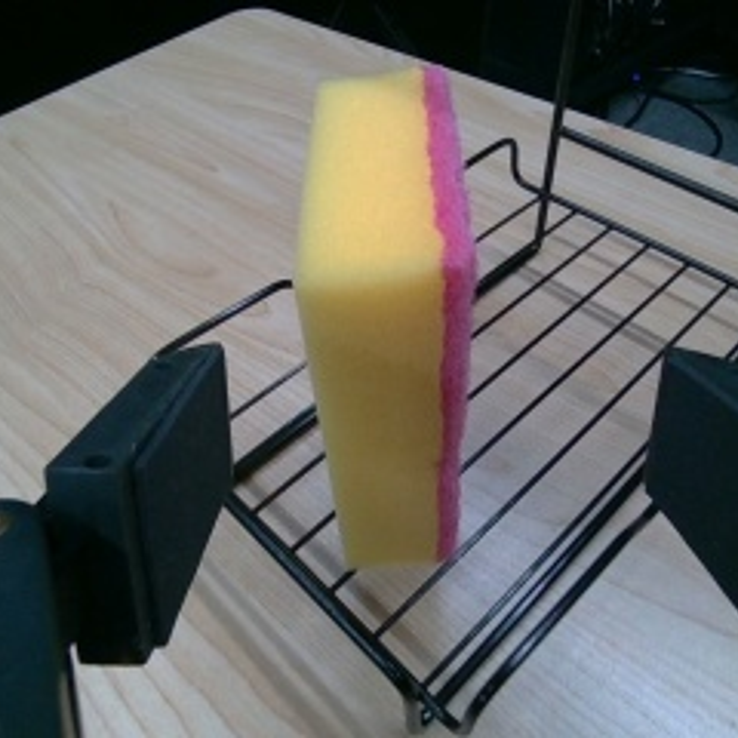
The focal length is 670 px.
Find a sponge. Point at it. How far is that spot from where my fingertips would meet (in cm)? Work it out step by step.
Where the fingertips would meet: at (438, 420), depth ~ 11.2 cm
Sponge: at (385, 253), depth ~ 10.5 cm
Ahead = object depth - fingertip depth = 10.5 - 11.2 = -0.7 cm
Right of the fingertips ~ -0.9 cm
Down from the fingertips ~ -2.7 cm
Distance = sqrt(ahead**2 + right**2 + down**2) = sqrt((-0.7)**2 + (-0.9)**2 + (-2.7)**2) = 2.9 cm
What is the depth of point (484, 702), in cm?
15.3
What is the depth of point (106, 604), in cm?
7.3
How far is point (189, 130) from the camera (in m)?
0.42
